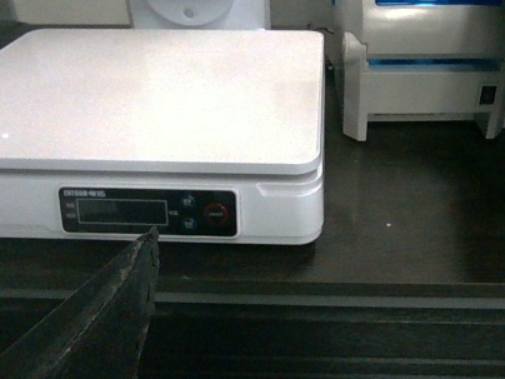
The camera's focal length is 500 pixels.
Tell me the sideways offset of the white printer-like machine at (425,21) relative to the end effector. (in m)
right 0.095 meters

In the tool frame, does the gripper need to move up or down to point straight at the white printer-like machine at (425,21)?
down

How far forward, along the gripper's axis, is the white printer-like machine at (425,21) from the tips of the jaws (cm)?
39.6 centimeters

